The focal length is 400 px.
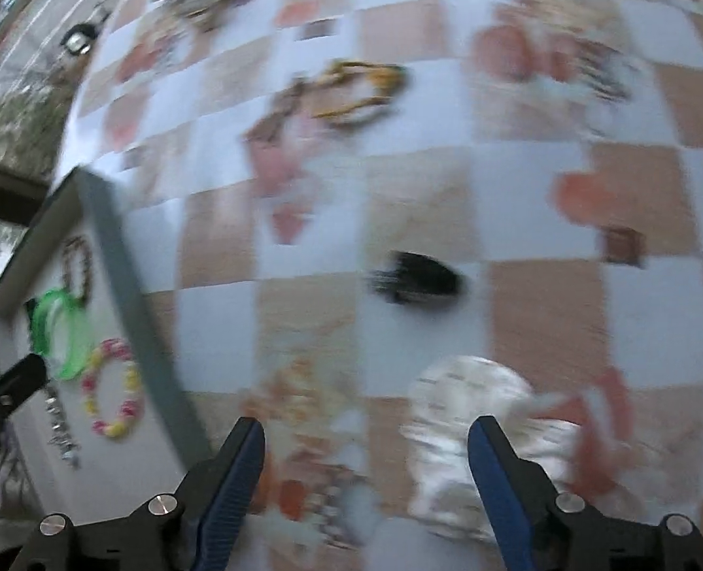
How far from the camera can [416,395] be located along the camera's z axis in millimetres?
190

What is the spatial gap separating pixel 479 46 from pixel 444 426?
0.224 m

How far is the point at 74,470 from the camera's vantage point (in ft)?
0.858

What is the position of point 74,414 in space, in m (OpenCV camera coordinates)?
(-0.233, 0.101, 0.266)

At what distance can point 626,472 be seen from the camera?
152 millimetres

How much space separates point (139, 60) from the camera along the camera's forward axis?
321mm

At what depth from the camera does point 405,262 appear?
0.628 feet

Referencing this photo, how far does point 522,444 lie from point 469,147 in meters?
0.155

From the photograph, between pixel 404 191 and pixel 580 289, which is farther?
pixel 404 191

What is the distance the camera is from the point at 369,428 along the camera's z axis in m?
0.199

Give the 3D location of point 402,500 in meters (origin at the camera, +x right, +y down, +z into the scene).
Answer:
(0.026, 0.112, 0.187)

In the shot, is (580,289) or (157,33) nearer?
(580,289)

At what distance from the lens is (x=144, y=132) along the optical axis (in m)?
0.294

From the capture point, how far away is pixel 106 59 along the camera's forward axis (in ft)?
1.138

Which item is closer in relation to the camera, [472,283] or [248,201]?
[472,283]

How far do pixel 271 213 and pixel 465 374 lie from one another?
5.69 inches

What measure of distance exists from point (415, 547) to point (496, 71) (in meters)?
0.277
